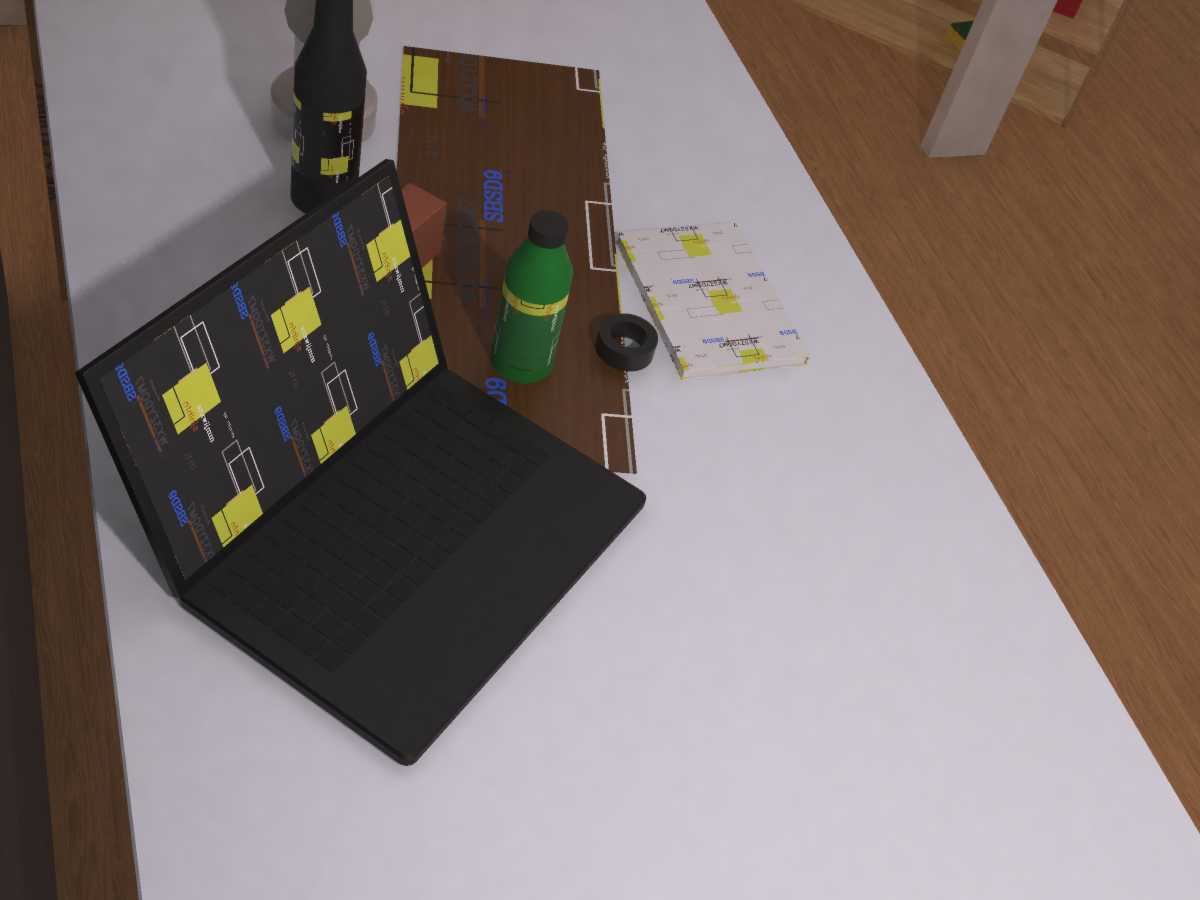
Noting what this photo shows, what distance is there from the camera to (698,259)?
1351 mm

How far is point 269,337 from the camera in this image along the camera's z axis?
1.02 meters

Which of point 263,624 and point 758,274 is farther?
point 758,274

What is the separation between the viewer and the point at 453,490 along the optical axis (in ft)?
3.66

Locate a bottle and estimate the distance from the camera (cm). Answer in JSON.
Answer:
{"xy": [533, 301], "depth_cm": 115.1}

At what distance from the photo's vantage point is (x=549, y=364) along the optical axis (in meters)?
1.22

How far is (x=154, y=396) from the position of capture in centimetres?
95.1

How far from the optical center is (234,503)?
103.2 cm

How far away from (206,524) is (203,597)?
51 millimetres

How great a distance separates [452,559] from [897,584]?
1.161 feet

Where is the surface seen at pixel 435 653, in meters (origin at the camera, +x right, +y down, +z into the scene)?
(-0.115, 0.142, 1.018)

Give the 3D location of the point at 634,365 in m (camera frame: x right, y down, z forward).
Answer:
(0.029, -0.072, 1.248)

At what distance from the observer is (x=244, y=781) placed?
0.94 meters

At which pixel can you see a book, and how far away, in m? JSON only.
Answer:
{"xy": [710, 300], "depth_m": 1.317}

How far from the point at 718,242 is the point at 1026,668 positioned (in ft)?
1.61

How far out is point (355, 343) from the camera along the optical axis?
1.10 meters

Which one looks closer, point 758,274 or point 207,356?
point 207,356

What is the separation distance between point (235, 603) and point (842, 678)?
44.3cm

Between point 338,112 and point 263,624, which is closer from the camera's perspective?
point 263,624
